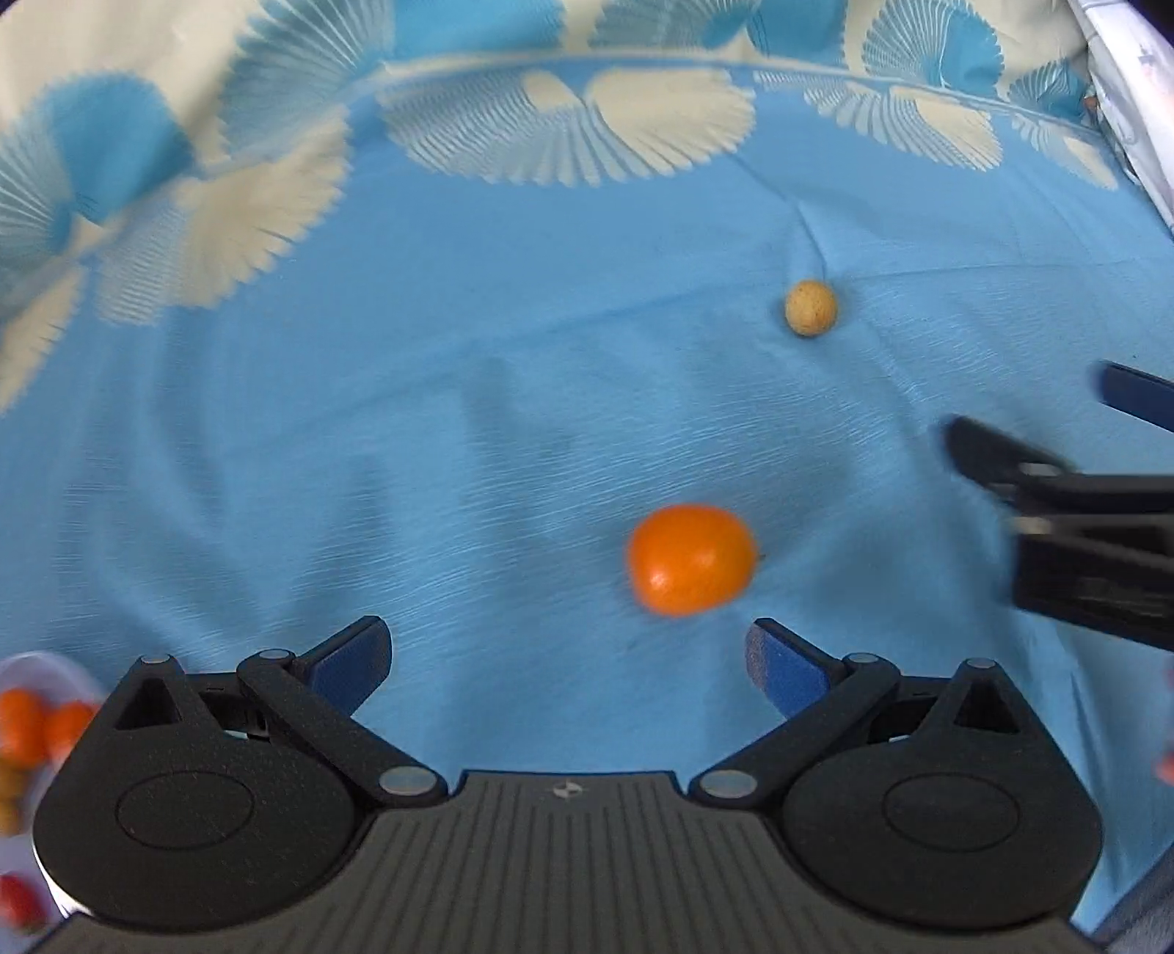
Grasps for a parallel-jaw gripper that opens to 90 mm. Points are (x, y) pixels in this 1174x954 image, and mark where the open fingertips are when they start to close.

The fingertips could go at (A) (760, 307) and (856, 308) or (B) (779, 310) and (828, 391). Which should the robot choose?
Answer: A

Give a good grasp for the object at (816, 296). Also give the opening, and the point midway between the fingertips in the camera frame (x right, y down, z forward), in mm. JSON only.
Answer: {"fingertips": [[756, 310], [861, 312]], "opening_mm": 53, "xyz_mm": [106, -80, 217]}

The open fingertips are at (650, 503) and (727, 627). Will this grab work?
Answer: Yes

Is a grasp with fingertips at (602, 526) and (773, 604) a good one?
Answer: Yes

